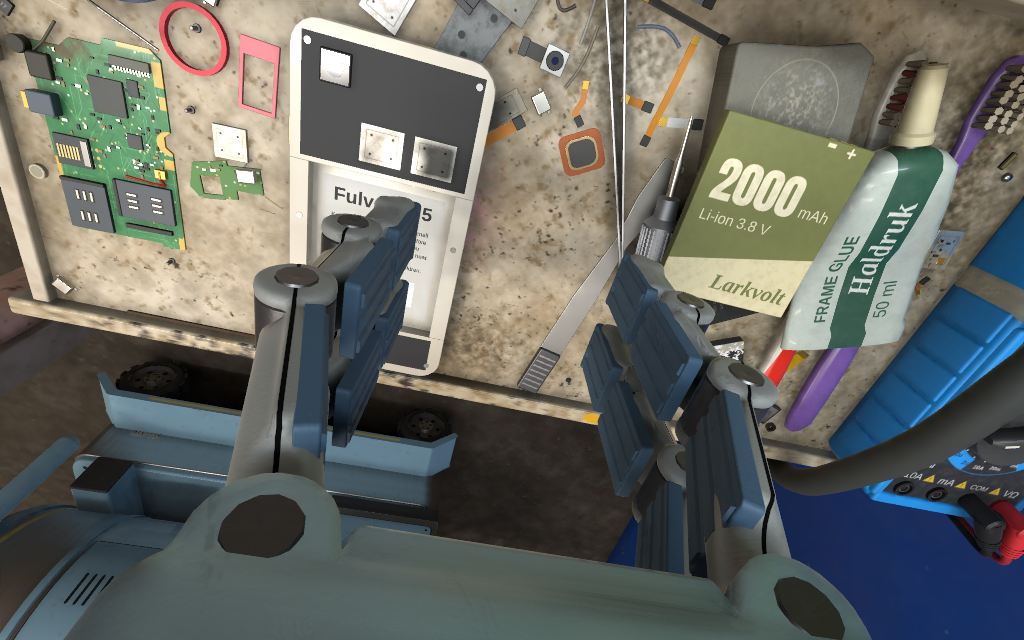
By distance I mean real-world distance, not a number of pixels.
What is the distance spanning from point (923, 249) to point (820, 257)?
0.04 meters

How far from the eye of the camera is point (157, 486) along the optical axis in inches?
35.31

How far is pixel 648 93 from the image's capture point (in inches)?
7.04

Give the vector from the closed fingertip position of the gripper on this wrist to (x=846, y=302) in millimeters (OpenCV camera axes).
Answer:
(151, -7, 61)

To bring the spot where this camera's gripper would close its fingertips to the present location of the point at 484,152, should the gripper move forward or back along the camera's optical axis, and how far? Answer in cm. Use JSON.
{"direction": "forward", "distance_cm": 4.1}

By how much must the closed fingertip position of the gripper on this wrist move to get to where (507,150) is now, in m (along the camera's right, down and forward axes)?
(-0.001, -0.067, 0.040)

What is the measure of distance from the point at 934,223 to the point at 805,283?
0.05m

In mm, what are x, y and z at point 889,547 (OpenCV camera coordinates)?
(482, 291, 598)

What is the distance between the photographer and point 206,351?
103.2 centimetres

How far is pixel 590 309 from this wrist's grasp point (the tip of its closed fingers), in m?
0.09

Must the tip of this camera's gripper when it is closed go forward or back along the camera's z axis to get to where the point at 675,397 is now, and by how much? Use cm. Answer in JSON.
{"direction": "back", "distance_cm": 3.9}

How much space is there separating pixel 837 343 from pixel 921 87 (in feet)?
0.36

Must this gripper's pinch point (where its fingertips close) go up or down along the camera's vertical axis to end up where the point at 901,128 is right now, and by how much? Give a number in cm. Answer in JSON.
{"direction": "up", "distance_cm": 6.7}

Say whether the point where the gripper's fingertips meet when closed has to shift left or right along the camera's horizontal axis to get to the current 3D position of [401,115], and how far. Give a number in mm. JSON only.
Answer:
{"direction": "left", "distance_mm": 39}

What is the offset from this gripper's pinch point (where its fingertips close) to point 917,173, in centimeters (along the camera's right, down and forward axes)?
(14.6, -5.1, 1.8)

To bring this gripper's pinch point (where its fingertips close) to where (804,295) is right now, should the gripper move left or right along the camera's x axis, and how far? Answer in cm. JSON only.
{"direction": "right", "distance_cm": 13.2}

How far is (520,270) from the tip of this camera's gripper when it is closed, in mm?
71

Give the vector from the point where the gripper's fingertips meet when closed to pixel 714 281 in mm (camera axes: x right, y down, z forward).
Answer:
(83, -14, 40)

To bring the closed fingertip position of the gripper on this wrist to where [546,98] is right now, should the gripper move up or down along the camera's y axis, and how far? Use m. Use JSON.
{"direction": "up", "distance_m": 0.083}

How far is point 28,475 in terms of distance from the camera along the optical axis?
73.8 centimetres
